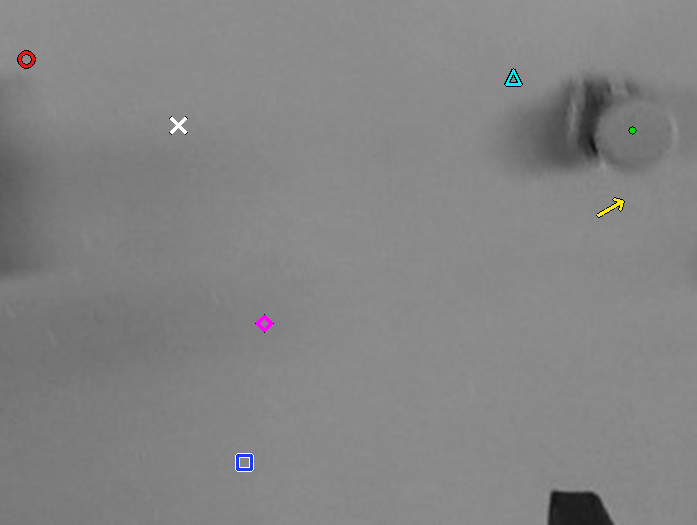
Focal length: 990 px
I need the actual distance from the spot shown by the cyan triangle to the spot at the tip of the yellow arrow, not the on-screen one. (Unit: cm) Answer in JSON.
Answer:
{"estimate_cm": 9.2}
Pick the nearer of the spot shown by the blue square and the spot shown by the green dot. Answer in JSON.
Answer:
{"estimate": "spot shown by the green dot"}
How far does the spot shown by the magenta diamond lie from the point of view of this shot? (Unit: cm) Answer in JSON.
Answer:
{"estimate_cm": 55.4}
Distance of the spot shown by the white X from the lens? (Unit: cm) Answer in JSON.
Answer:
{"estimate_cm": 52.2}
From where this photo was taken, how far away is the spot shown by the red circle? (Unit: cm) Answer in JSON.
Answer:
{"estimate_cm": 51.0}
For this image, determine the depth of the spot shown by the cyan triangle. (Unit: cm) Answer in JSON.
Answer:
{"estimate_cm": 51.8}
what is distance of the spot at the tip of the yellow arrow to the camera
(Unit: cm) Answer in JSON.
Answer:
{"estimate_cm": 53.8}
